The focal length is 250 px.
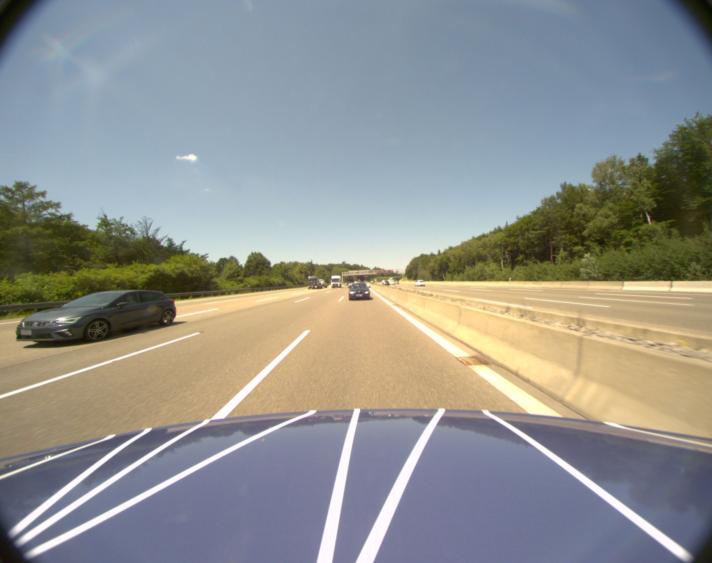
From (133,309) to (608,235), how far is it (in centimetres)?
6832

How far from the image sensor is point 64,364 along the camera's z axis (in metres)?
5.60

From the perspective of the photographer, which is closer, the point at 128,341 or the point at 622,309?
the point at 128,341

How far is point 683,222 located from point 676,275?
1727 centimetres

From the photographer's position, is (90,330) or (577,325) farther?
(577,325)

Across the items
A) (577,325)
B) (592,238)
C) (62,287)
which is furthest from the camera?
(592,238)

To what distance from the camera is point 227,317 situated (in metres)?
12.6

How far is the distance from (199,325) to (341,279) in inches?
2220

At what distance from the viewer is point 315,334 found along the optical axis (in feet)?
26.0

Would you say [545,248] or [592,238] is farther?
[545,248]

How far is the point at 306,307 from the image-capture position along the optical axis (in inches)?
655

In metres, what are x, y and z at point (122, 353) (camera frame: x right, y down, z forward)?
(-6.02, 1.76, 6.40)

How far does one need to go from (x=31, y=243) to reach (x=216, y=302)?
1263 inches

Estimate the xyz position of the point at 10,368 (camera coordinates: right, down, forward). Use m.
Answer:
(-7.57, 1.83, 5.46)

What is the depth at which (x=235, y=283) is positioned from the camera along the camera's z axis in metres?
50.2

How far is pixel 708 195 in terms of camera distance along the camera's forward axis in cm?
3731

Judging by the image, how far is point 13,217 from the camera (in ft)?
101

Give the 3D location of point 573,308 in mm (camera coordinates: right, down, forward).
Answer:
(10938, 1200, 12626)

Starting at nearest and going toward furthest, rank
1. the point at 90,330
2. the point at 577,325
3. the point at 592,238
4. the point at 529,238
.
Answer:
the point at 90,330 → the point at 577,325 → the point at 592,238 → the point at 529,238

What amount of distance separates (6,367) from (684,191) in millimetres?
75875

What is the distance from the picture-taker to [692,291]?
18262mm

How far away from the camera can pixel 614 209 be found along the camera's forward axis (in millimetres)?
45431

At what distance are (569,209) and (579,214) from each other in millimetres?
4606
